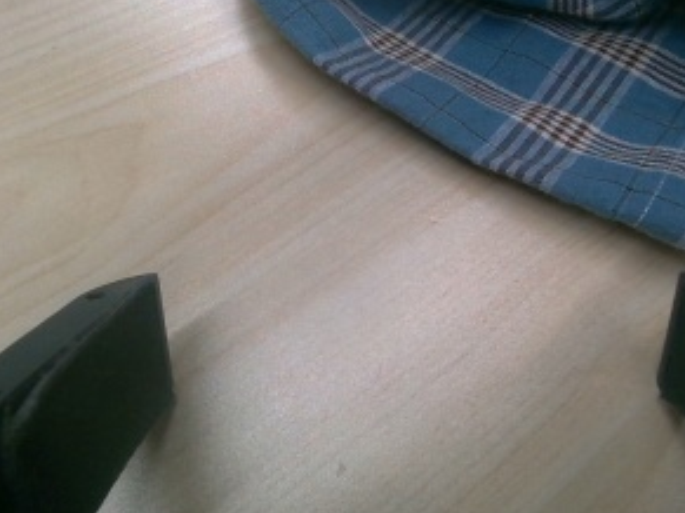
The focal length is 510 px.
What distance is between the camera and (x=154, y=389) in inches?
3.18

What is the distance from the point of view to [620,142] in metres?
0.12

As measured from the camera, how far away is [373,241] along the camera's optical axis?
0.363ft

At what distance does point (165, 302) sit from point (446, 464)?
0.06m

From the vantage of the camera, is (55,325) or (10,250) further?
(10,250)

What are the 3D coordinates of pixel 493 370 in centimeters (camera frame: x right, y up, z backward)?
(2.9, -2.2, -9.6)

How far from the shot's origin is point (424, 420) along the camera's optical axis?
0.304 feet

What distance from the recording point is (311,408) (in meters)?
0.09

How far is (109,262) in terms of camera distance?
0.365 ft

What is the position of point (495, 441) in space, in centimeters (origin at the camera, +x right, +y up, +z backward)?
(2.8, -3.3, -9.1)

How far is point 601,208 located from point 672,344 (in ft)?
0.12

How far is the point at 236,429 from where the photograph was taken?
0.306 ft

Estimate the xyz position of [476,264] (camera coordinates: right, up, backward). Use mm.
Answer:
(28, -2, -107)

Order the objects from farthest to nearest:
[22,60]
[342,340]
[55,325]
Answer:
[22,60], [342,340], [55,325]

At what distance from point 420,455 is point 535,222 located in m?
0.06

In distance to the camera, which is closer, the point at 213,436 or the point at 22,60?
the point at 213,436

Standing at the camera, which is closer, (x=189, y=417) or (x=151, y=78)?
(x=189, y=417)

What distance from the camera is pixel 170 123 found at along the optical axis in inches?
5.05

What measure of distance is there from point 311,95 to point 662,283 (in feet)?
0.30

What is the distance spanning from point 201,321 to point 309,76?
0.07 metres

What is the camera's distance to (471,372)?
0.315 feet

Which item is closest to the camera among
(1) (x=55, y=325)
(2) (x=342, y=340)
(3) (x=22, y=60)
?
(1) (x=55, y=325)
